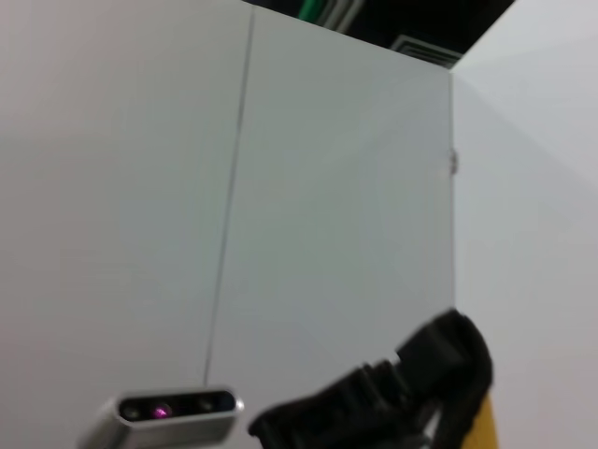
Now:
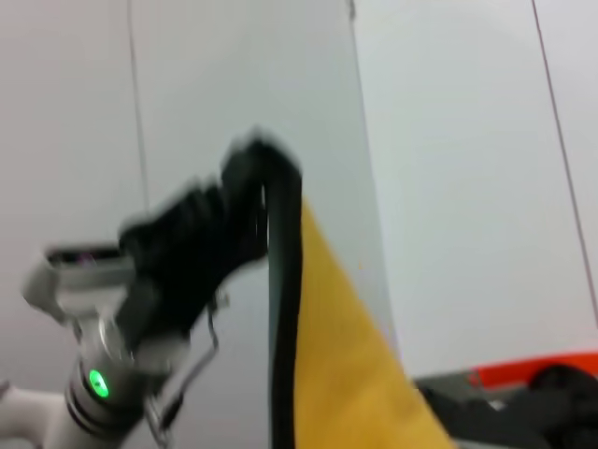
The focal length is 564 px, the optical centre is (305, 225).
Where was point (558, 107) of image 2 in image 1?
out of view
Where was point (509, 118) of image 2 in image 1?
out of view
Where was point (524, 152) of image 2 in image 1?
out of view
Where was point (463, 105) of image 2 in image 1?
[574, 273]
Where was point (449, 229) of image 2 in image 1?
[548, 412]
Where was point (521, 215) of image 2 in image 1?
out of view
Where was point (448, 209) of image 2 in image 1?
[547, 387]
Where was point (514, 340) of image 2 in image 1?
out of view
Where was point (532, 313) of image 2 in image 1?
out of view
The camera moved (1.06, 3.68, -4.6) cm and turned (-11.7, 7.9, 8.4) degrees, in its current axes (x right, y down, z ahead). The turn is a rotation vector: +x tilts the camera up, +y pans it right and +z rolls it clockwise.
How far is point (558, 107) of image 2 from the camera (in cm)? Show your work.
In image 1: out of view, so can't triangulate
Depth by eye ≈ 69.4 cm
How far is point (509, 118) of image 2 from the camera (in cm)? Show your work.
In image 1: out of view, so can't triangulate
Depth by eye ≈ 75.9 cm
